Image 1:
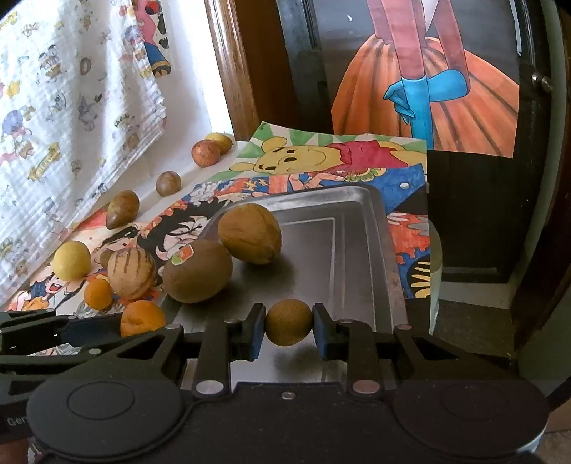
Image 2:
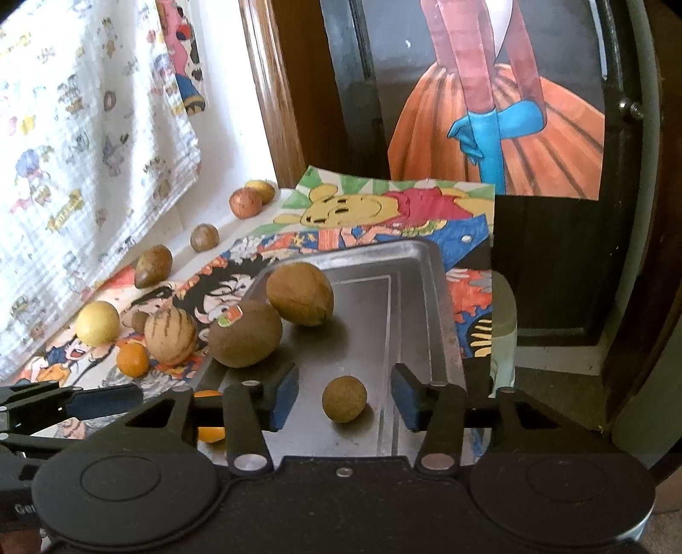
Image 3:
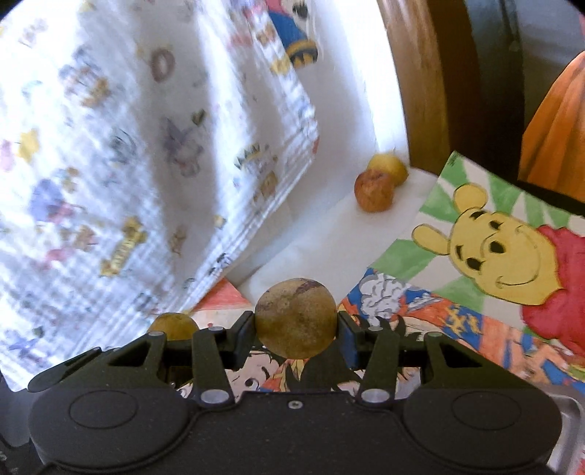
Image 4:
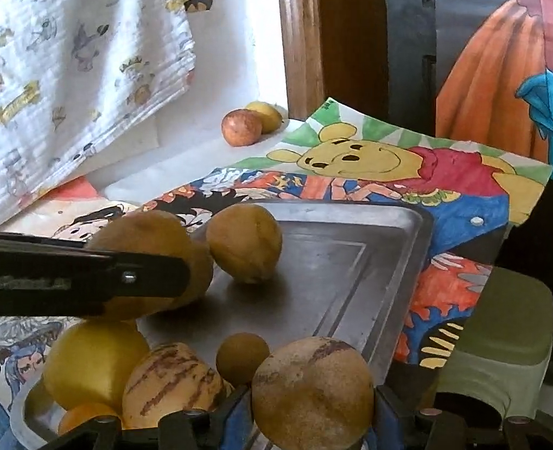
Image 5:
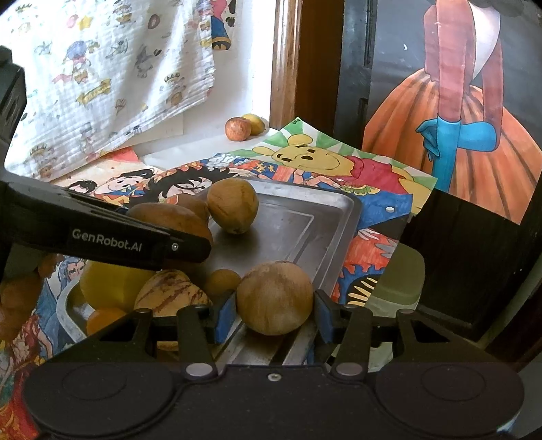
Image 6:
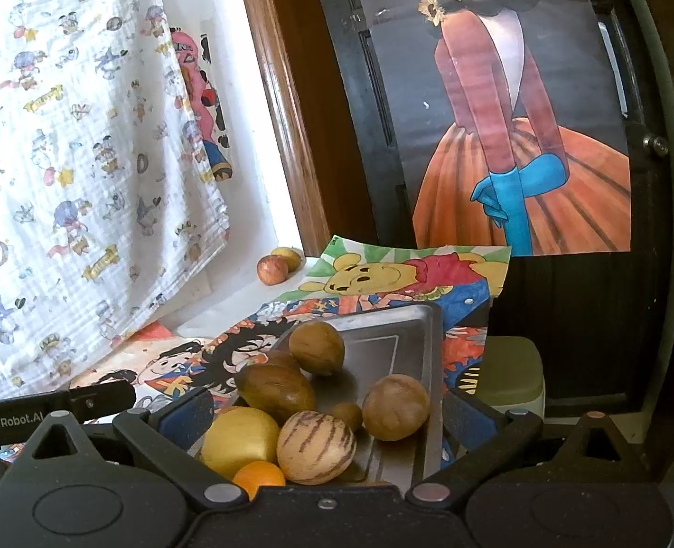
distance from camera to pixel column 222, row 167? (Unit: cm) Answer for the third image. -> 28.0
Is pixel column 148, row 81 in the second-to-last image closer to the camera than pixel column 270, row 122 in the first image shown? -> yes
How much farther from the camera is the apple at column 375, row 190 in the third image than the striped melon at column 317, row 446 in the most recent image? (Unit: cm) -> 17.2
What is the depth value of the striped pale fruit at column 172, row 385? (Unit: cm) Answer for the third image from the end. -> 15.5
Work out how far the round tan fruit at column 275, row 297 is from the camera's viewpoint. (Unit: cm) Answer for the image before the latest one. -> 12.3
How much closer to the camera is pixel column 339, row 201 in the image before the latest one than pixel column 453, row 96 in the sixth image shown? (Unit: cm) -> 43.4
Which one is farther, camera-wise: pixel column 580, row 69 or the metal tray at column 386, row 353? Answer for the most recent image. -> pixel column 580, row 69
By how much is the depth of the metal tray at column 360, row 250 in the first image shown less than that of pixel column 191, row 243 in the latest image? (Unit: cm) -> 36.0
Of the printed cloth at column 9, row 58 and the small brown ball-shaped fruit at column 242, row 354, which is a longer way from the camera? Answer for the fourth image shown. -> printed cloth
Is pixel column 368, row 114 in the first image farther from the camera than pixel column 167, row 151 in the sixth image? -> yes
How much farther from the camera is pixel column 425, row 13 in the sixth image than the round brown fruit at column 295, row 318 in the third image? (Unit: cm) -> 55.2
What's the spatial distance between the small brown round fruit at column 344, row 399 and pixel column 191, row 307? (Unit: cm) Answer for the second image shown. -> 24.5
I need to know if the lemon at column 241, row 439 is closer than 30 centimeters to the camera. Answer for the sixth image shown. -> yes
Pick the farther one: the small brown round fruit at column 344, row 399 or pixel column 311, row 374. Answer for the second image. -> pixel column 311, row 374
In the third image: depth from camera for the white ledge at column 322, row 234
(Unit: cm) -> 40.4
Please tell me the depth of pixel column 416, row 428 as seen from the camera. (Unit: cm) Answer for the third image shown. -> 4.3
